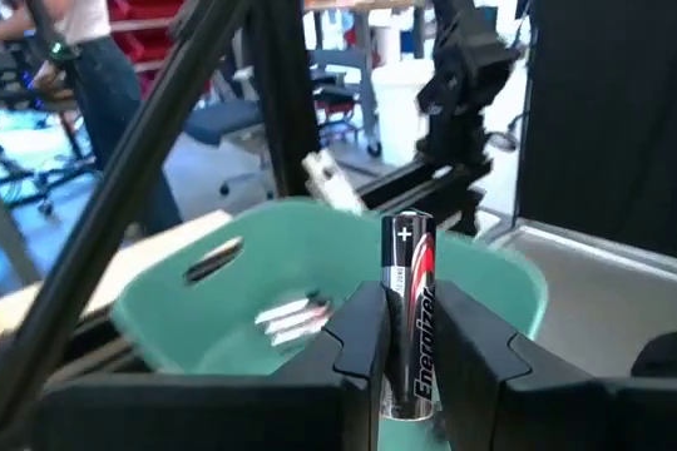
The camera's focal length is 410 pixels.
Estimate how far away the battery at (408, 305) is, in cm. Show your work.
Actual size ≈ 4.8 cm
Endpoints: (408, 212), (408, 420)
Size in the image = 420 − 212 = 208 px
Distance = focal length × actual size / size in the image = 410 × 4.8 / 208 = 9.5 cm
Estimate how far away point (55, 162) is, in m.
2.761
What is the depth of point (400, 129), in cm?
240.3
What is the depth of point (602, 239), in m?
1.680
